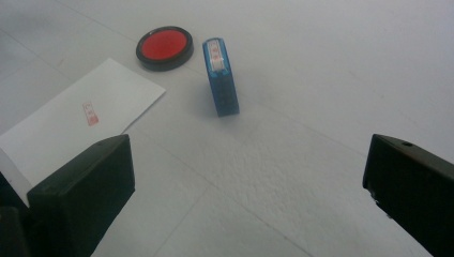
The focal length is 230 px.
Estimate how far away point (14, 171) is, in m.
0.218
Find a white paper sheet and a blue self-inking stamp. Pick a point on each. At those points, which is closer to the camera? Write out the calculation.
White paper sheet: at (89, 115), depth ≈ 24.5 cm
Blue self-inking stamp: at (216, 62), depth ≈ 18.8 cm
Depths: 18.8 < 24.5
Answer: blue self-inking stamp
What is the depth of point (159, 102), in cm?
24.5
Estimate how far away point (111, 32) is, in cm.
32.4
